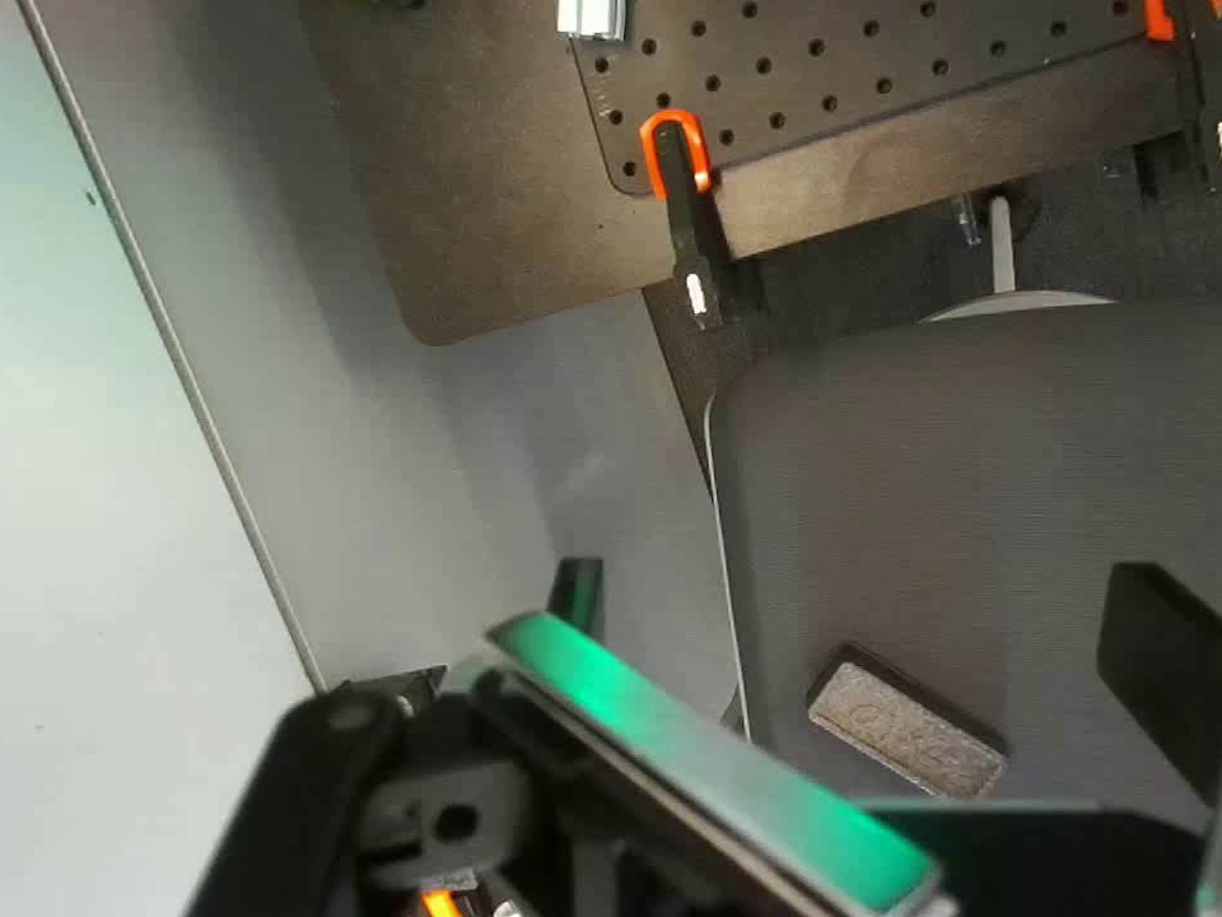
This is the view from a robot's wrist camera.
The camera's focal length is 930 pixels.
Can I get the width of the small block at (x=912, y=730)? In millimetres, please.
59

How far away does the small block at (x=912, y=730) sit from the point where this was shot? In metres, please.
0.612

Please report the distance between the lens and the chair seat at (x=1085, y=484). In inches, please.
22.4

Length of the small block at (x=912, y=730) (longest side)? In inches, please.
5.2

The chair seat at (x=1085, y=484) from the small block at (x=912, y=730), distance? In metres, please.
0.193

